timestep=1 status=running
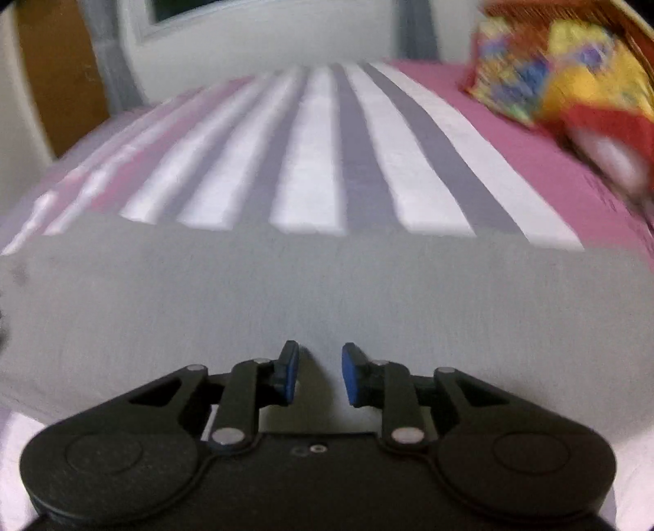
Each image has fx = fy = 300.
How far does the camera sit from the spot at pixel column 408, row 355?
Roughly 140mm.
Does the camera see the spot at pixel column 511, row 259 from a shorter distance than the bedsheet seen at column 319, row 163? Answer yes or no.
Yes.
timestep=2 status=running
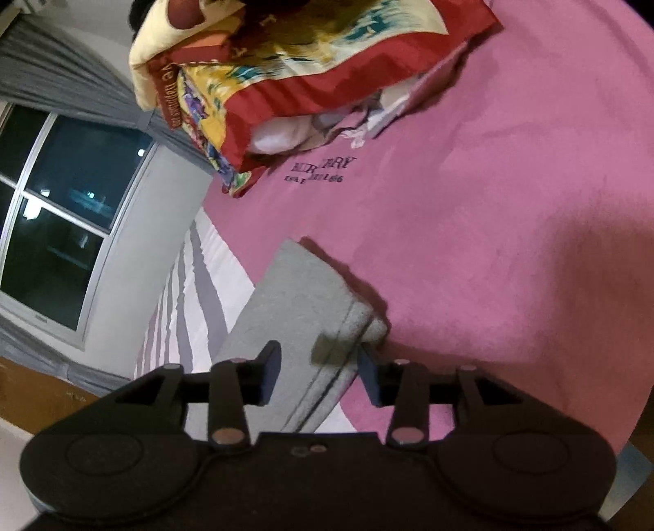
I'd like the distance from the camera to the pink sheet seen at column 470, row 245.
Roughly 133mm.
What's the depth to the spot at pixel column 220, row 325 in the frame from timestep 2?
Roughly 367mm.
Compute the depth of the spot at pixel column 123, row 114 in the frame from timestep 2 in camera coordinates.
Roughly 1383mm.
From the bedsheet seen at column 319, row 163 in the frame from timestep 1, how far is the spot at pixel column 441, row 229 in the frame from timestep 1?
Roughly 149mm.
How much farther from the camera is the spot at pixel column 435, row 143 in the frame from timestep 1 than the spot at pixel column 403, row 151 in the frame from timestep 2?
103mm.
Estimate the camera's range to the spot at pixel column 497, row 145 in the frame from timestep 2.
Roughly 133mm.
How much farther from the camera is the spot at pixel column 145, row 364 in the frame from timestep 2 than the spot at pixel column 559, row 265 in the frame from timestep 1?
760mm.
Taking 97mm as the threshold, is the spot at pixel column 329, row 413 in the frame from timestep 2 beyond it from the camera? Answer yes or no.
Yes.
